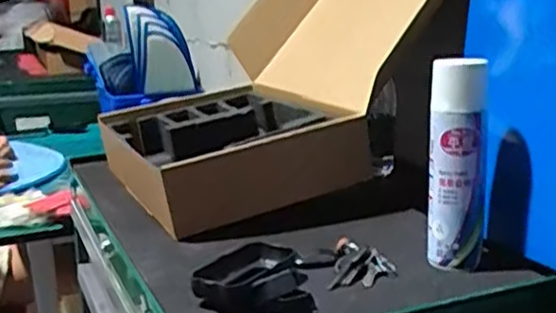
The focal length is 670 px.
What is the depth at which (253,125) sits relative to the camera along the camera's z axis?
1.029 m

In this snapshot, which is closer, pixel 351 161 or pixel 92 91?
pixel 351 161

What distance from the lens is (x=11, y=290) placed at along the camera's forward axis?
67.82 inches

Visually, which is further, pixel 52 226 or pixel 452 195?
pixel 52 226

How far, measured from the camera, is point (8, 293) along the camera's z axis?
1.765 meters

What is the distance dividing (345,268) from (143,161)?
1.568ft

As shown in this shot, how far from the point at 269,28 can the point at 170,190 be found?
0.468 meters

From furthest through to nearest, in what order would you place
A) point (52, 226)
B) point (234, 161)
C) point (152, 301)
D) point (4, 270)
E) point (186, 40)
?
1. point (186, 40)
2. point (4, 270)
3. point (52, 226)
4. point (234, 161)
5. point (152, 301)

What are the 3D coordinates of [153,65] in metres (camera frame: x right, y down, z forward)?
(-0.328, -0.238, 1.767)

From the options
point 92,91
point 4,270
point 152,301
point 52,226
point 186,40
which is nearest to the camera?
point 152,301

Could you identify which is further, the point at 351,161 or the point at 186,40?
the point at 186,40

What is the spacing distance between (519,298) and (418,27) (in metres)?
0.336

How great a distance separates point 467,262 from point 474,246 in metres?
0.017

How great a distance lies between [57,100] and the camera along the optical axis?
2431 millimetres

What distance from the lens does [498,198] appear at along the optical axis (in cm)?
68.1

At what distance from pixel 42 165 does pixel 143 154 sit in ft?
2.165

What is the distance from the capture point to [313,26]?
1.059 meters

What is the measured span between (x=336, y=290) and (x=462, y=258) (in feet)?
0.418

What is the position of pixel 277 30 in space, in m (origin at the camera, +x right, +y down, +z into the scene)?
(-0.002, -0.210, 1.120)

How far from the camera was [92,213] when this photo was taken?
1243mm

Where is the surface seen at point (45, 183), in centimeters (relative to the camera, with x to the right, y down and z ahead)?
(-54.5, 6.4, 157.6)

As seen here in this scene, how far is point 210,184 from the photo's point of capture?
743 mm

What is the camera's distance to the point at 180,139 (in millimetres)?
977
